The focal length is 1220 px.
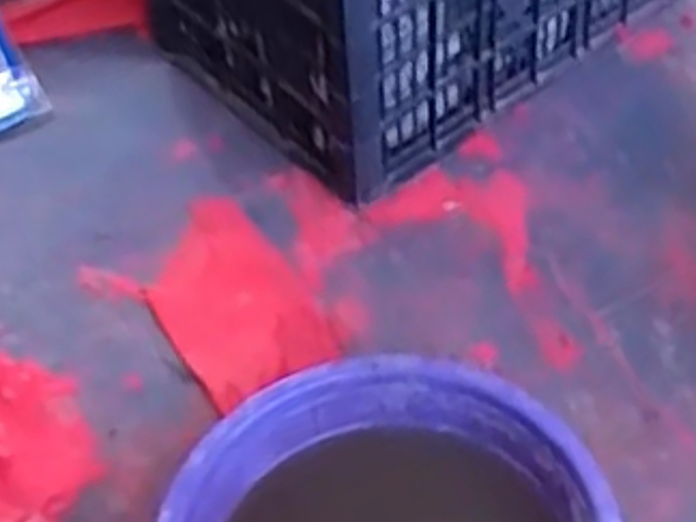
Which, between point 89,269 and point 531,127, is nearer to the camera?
point 89,269

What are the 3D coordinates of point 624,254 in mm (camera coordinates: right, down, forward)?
(247, -6, 1079)

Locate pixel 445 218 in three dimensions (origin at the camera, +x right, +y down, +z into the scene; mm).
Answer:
(91, -40, 1121)

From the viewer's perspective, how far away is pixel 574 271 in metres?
1.080

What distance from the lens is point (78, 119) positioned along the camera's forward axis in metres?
1.268

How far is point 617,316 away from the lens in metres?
1.033

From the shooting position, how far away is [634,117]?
1.184 m

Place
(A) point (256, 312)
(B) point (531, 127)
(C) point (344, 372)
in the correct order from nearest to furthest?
(C) point (344, 372) < (A) point (256, 312) < (B) point (531, 127)

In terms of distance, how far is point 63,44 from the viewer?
1331mm

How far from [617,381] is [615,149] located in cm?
27.6

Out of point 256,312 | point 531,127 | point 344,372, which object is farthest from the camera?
point 531,127

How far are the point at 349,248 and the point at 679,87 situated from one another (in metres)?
0.385

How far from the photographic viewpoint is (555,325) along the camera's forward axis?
103.8cm

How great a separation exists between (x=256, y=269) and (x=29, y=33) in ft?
1.485

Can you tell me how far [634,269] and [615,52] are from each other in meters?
0.289

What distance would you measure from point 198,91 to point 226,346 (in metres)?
0.321

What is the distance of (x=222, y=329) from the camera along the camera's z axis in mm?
1060

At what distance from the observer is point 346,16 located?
3.149ft

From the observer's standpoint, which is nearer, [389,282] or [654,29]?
[389,282]

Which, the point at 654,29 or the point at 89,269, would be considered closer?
the point at 89,269

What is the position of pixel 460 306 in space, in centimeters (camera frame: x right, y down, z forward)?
(9.9, 3.9, 106.6)

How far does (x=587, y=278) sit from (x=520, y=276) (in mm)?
59

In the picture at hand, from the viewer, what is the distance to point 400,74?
42.22 inches
